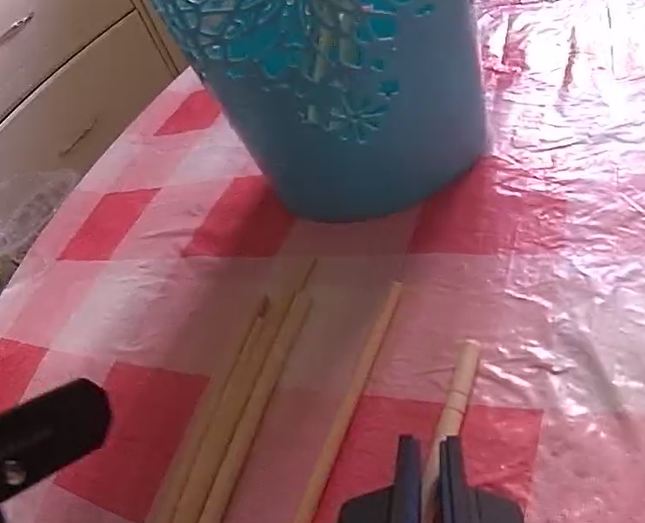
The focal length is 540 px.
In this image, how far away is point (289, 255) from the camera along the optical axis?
212 millimetres

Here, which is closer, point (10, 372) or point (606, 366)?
point (606, 366)

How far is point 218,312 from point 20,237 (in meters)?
0.94

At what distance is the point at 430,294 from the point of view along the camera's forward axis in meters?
0.17

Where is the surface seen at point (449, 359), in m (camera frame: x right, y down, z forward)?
(0.036, 0.028, 0.148)

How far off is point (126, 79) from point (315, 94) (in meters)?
1.39

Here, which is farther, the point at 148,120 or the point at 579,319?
the point at 148,120

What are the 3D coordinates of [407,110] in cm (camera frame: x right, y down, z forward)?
(2.8, -5.3, 17.9)

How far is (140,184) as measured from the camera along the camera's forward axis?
31.8cm

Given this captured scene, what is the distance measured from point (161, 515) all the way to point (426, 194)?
0.15 metres

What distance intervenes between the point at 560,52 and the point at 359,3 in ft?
0.52

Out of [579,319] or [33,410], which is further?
[579,319]

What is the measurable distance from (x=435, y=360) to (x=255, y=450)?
0.06m

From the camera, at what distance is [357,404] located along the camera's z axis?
150 millimetres

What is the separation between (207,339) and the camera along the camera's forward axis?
0.643ft

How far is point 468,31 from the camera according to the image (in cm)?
17.8

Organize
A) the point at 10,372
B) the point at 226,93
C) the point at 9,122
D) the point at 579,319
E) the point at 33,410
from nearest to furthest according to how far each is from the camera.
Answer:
the point at 33,410
the point at 579,319
the point at 226,93
the point at 10,372
the point at 9,122

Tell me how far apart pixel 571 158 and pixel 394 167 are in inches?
2.74

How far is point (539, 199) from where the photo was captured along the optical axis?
181 mm

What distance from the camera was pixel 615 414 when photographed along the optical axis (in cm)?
11.4

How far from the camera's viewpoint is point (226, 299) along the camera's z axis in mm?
208

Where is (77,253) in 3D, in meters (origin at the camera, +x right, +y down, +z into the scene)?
(-0.145, -0.008, 0.291)

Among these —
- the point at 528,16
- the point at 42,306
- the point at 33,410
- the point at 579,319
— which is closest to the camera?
the point at 33,410
